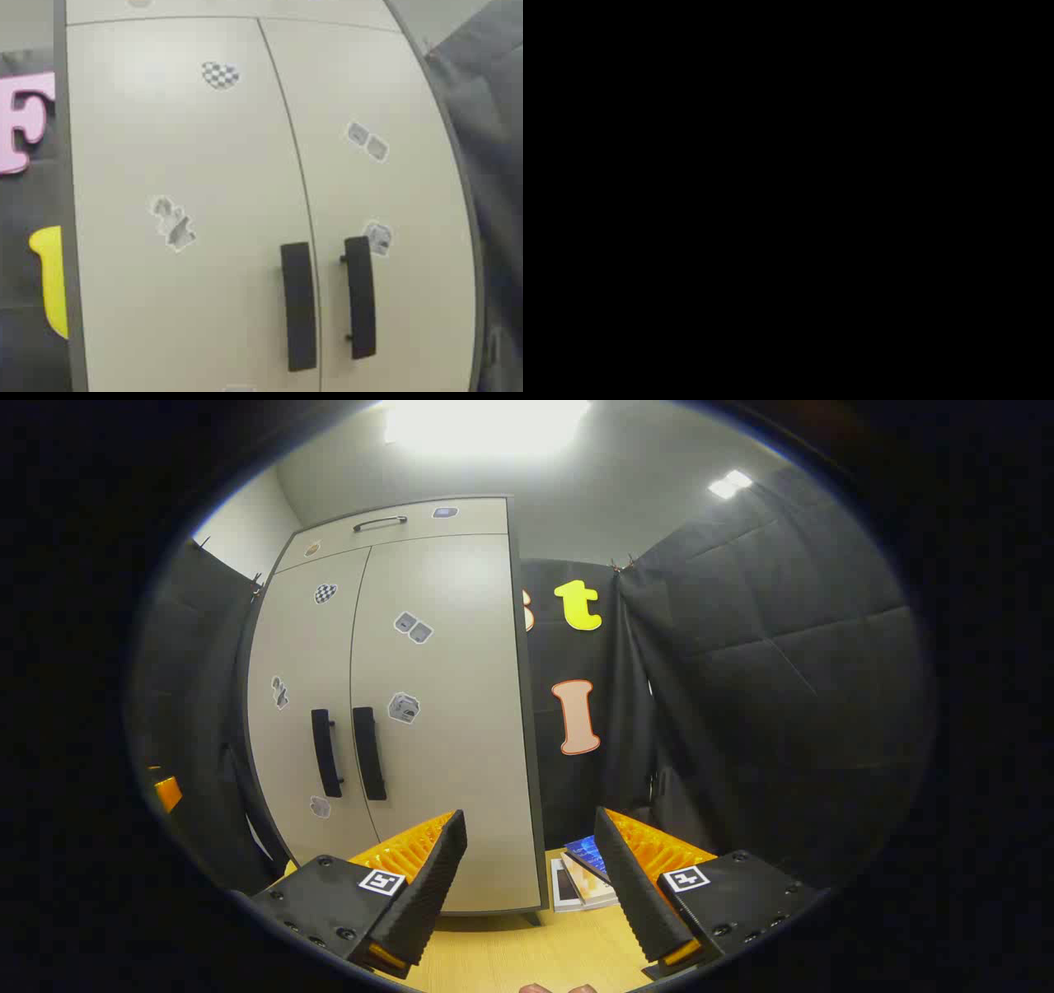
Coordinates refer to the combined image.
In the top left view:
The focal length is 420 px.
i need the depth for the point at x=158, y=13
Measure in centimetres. About 50.5 centimetres
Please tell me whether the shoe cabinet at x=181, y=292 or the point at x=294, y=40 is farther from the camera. The point at x=294, y=40
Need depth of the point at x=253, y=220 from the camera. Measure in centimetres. About 45.5 centimetres
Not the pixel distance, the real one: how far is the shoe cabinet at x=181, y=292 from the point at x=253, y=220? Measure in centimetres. About 11.9 centimetres
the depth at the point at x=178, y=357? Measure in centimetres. About 39.6 centimetres
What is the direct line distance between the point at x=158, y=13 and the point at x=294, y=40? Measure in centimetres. About 19.4 centimetres
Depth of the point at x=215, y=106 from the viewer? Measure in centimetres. About 47.9 centimetres
